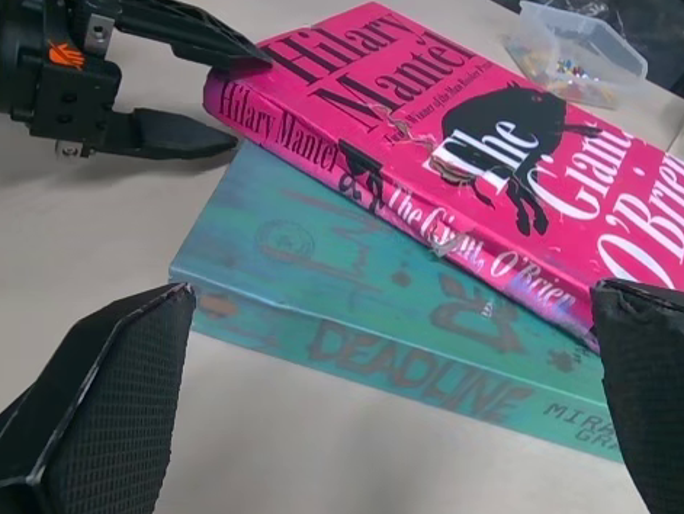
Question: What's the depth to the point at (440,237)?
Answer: about 24.7 centimeters

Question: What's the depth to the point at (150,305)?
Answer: about 8.5 centimeters

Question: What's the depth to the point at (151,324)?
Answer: about 8.4 centimeters

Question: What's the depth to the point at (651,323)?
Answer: about 8.1 centimeters

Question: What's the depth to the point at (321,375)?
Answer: about 23.2 centimeters

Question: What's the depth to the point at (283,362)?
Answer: about 23.1 centimeters

